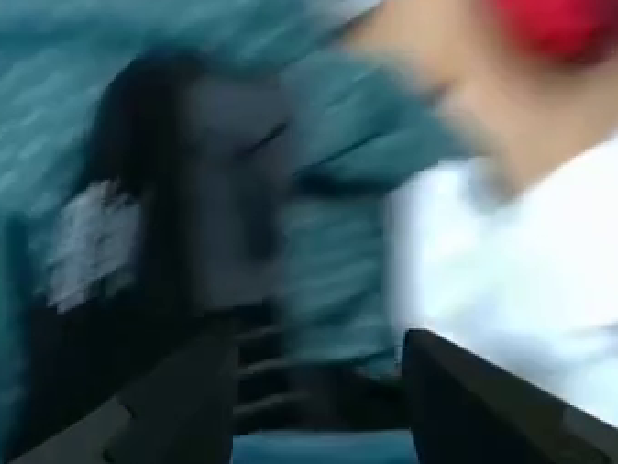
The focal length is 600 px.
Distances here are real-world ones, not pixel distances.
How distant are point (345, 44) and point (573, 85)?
85 mm

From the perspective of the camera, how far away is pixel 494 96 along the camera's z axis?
0.228 m

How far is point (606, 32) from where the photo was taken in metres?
0.218

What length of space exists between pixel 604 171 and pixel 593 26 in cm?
5.2

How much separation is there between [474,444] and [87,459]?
0.049 meters

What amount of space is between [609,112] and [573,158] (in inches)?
0.90

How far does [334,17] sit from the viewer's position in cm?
22.6

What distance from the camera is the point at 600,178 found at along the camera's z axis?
0.207 meters

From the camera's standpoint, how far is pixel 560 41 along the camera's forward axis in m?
0.222

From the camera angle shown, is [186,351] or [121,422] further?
[186,351]

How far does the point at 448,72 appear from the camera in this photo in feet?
0.755

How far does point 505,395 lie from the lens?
0.079 meters

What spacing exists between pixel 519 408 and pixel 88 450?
0.052m

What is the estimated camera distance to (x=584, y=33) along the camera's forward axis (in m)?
0.219

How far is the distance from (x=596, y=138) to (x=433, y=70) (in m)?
0.063

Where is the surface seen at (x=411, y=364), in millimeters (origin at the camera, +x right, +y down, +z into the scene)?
(17, 23, 103)

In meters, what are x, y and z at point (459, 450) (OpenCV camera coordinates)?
(0.021, 0.031, 0.084)

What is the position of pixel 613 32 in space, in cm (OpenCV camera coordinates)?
(10.4, -6.9, 21.8)

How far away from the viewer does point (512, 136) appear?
22.4 cm
